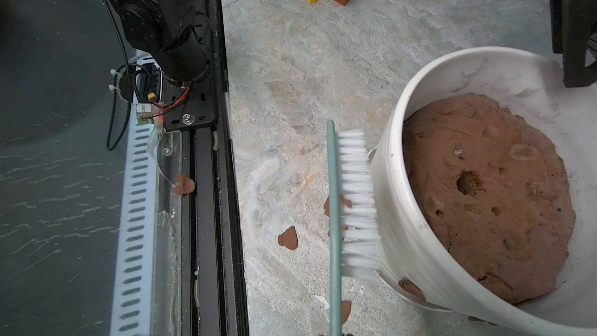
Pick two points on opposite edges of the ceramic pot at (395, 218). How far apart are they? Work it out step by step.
Physical size ≈ 17.8 cm
Opposite edges: (512, 48), (512, 328)
Size in the image = 328 - 48 = 280 px
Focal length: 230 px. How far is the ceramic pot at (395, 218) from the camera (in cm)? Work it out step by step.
Depth = focal length · physical size / size in the image = 230 · 17.8 / 280 = 14.6 cm
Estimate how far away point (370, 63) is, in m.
0.35
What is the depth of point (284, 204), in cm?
29.6
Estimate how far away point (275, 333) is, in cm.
26.2
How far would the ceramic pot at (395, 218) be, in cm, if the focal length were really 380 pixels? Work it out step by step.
Depth = focal length · physical size / size in the image = 380 · 17.8 / 280 = 24.2 cm
